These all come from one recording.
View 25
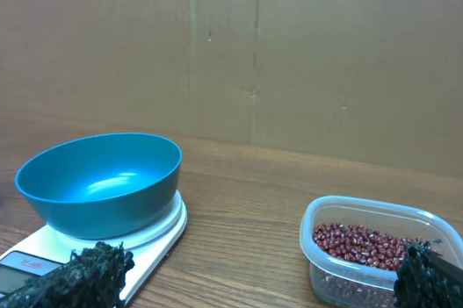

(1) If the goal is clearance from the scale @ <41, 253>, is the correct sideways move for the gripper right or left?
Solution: right
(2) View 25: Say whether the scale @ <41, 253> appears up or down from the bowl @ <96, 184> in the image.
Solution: down
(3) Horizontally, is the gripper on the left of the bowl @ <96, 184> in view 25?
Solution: no
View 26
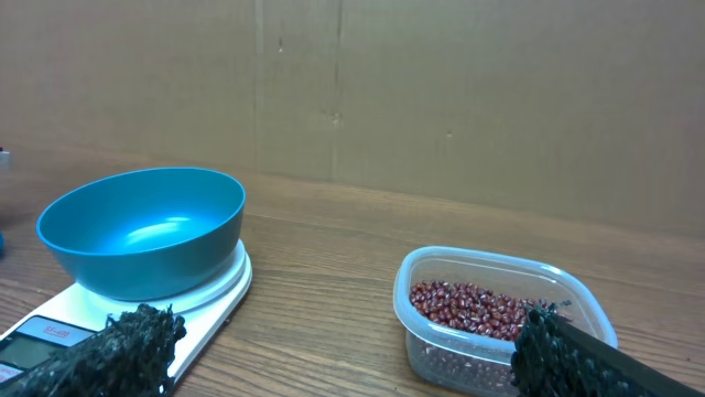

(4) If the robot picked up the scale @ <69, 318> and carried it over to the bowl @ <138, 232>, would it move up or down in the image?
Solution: up
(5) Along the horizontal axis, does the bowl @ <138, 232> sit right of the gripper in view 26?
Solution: no
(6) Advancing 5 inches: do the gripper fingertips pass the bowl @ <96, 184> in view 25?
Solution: no
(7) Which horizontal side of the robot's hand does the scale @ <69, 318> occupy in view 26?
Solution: left
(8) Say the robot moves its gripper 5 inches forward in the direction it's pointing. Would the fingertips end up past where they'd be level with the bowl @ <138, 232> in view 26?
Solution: no
